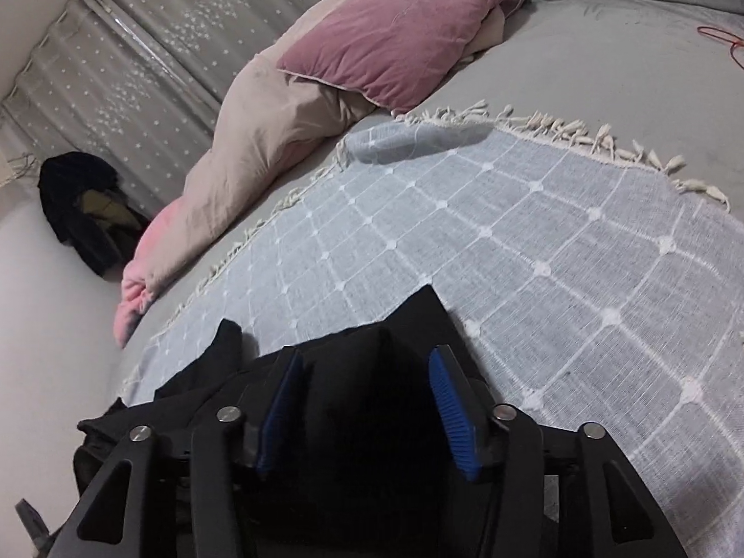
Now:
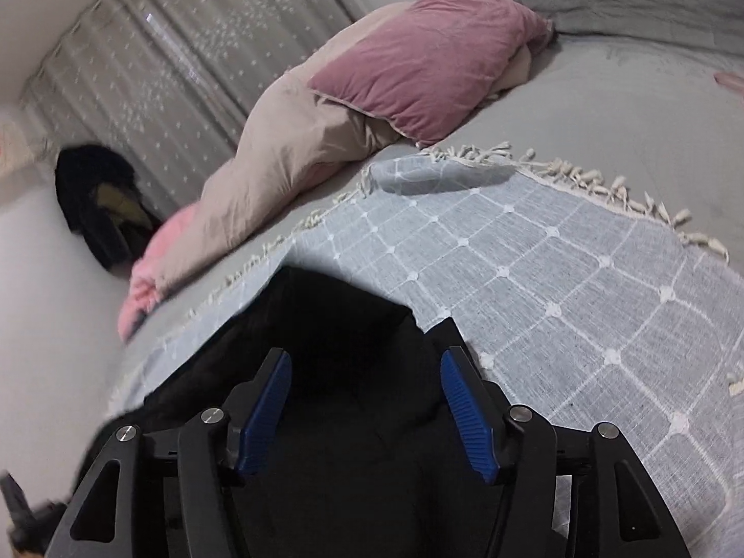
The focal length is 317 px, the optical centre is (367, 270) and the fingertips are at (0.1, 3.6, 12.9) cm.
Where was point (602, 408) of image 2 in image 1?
[603, 376]
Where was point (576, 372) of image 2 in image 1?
[571, 336]
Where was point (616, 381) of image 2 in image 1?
[617, 344]
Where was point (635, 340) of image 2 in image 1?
[635, 297]
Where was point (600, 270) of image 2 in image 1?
[590, 223]
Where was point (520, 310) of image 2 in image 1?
[506, 272]
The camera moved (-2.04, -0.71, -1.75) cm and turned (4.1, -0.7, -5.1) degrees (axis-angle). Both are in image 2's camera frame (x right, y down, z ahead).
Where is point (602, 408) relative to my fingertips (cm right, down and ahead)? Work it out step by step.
In image 1: (603, 376)
Lens distortion: too large to triangulate
Depth by eye ≈ 15.0 cm
Right of the camera ≈ 15.4 cm
Down from the camera ≈ 9.0 cm
Offset = (right, down, depth) − fingertips = (15.4, 9.0, 15.0) − (0.1, 3.6, 12.9) = (15.3, 5.4, 2.1) cm
Between the fingers? no
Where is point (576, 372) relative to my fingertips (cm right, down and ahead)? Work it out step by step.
In image 1: (571, 336)
Lens distortion: too large to triangulate
Depth by eye ≈ 18.1 cm
Right of the camera ≈ 14.8 cm
Down from the camera ≈ 7.2 cm
Offset = (right, down, depth) − fingertips = (14.8, 7.2, 18.1) − (0.1, 3.6, 12.9) = (14.7, 3.6, 5.2) cm
Between the fingers? no
